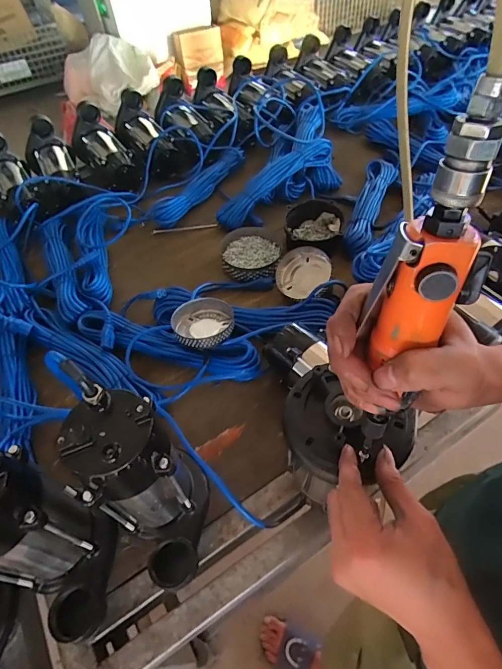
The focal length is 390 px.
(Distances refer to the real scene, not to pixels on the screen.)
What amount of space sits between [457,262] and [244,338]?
0.50 m

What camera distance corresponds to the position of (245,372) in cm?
66.4

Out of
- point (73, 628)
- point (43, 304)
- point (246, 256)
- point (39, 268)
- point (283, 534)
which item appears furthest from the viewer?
point (39, 268)

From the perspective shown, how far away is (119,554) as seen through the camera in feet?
1.74

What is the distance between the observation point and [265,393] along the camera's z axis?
67.5cm

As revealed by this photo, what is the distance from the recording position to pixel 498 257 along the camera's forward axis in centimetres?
68.2

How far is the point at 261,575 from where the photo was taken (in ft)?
1.67

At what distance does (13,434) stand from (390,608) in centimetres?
55.9

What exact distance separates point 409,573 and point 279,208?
86.9 centimetres

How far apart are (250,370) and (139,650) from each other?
0.40 m

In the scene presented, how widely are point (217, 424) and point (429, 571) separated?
1.324 ft

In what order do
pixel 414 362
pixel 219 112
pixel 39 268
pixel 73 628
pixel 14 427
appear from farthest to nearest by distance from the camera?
pixel 219 112 > pixel 39 268 > pixel 14 427 > pixel 73 628 > pixel 414 362

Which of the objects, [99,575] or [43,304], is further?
[43,304]

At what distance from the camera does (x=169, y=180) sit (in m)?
1.09

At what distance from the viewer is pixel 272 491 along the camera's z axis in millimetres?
577

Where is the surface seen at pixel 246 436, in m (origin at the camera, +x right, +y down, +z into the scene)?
(-0.007, 0.162, 0.622)

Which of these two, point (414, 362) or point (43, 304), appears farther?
point (43, 304)

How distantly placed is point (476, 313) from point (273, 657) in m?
1.05

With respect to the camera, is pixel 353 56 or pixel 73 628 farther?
pixel 353 56

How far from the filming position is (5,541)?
0.35 metres

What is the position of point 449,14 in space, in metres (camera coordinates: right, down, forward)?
(0.786, -1.268, 1.553)

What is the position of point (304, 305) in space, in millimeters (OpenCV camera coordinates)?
(98, -54, 721)

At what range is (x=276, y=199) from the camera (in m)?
1.00
